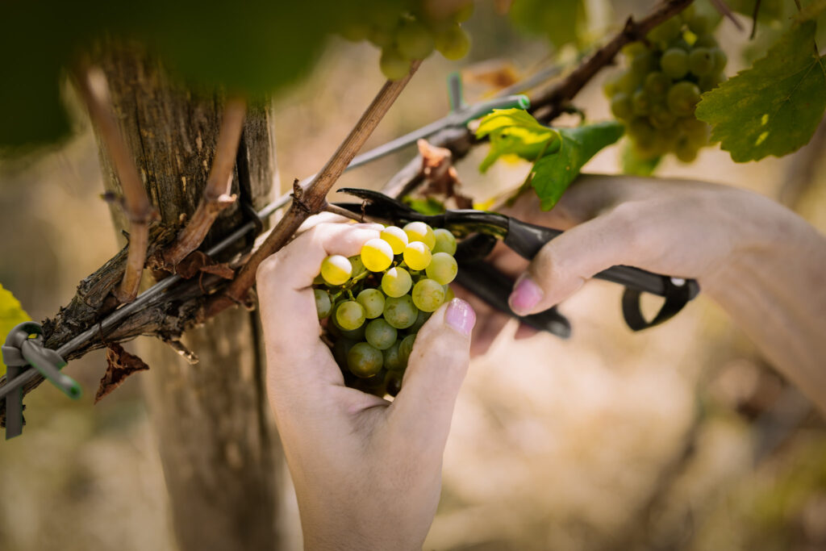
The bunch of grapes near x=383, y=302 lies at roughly 275 millimeters from the camera.
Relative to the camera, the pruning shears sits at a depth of 313 millimeters.
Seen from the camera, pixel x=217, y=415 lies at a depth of 370 millimeters.
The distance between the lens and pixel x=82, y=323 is 268 millimeters.
